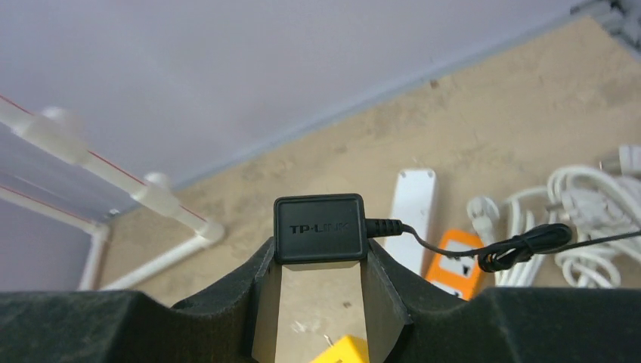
distance from the point at column 552, row 101 to the black TP-LINK adapter at column 319, row 227 (mm)	440
distance from the point at column 613, row 267 to the point at column 312, row 99 (mm)	491
distance from the point at column 334, row 208 to the point at column 396, row 138 (mm)	415
